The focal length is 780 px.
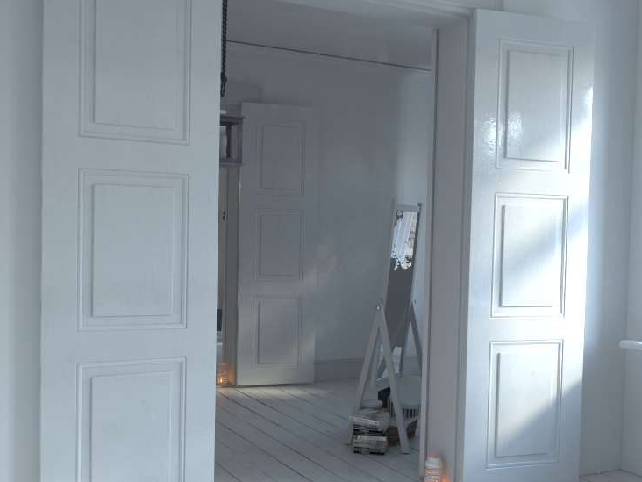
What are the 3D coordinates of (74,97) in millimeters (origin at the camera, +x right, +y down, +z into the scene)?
(-895, -522, 2861)

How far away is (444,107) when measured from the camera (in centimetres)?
392

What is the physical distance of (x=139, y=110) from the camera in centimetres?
297

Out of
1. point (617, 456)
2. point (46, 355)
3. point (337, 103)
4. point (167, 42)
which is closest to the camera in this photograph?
point (46, 355)

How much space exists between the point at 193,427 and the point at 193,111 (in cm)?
125

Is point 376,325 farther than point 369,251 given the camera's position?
No

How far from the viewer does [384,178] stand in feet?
23.3

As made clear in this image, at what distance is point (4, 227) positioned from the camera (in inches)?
111

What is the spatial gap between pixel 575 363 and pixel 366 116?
3.66m

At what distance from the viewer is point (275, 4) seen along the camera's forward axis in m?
5.31

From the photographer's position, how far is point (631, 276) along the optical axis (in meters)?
4.27

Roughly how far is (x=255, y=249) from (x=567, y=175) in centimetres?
314

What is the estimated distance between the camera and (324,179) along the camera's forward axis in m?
6.82

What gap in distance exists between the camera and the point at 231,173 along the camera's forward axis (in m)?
6.57

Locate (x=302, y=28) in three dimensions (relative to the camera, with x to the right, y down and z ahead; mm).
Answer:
(-140, -1584, 5883)

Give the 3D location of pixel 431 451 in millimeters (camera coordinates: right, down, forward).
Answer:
(569, 1080, 3945)

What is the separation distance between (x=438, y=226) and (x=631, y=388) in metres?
1.45

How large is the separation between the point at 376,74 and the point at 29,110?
4.57 meters

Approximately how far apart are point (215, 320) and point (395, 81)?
4.54 m

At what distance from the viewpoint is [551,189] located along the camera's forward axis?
3.84 metres

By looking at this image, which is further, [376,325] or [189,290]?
[376,325]

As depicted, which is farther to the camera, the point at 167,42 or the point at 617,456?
the point at 617,456

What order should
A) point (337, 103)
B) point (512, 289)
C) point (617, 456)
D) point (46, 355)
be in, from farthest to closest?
point (337, 103)
point (617, 456)
point (512, 289)
point (46, 355)
